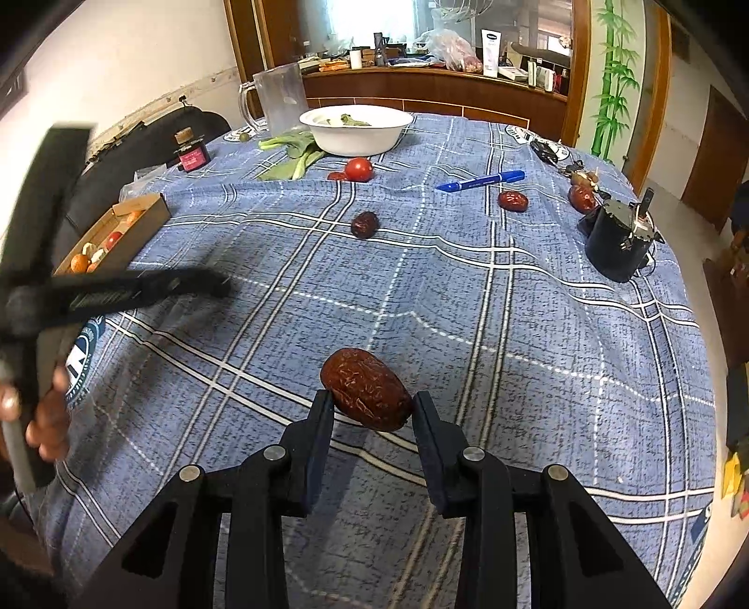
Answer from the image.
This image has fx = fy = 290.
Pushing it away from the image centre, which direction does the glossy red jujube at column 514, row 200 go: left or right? right
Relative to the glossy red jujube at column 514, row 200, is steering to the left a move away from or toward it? away from
